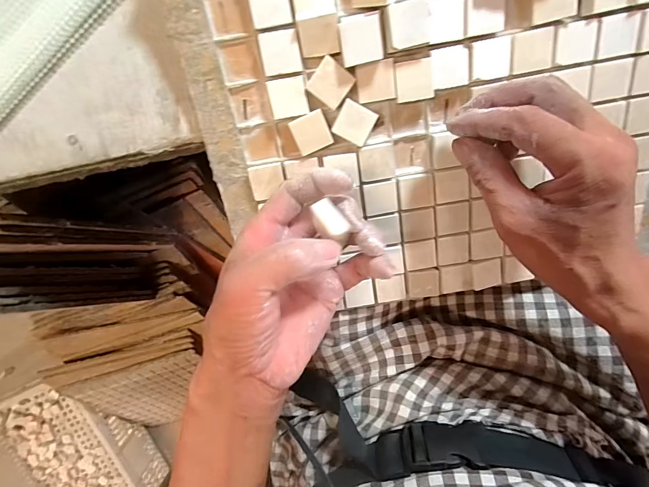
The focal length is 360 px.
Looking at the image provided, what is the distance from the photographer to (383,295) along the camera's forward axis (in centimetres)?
31.7

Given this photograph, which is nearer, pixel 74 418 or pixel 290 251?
pixel 290 251

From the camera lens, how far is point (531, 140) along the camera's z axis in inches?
7.45

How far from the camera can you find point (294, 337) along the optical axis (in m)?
0.222

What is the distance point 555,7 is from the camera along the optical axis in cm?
23.2

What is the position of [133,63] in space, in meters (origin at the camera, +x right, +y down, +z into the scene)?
(-0.141, -0.133, 0.266)

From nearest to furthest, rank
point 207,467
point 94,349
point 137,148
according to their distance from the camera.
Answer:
point 207,467 → point 137,148 → point 94,349

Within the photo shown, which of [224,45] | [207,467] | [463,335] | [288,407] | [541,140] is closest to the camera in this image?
[541,140]

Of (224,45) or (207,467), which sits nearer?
(207,467)

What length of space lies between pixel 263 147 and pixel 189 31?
8.6 centimetres

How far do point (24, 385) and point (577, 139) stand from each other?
54.06 inches

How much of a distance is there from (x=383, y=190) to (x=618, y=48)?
0.594 ft

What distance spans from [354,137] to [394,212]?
69mm

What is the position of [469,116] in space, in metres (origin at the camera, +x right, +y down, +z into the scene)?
(0.086, -0.075, 0.214)

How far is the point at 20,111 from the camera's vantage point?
0.272 m

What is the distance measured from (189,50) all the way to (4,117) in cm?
15.6

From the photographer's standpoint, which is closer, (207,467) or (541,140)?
(541,140)

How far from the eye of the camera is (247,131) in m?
0.267

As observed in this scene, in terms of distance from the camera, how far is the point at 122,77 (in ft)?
0.876

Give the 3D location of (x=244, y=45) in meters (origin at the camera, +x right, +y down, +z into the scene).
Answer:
(-0.055, -0.135, 0.245)

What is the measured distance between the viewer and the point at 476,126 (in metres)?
0.212

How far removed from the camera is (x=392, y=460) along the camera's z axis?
28.8 centimetres

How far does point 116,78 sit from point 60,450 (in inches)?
47.48
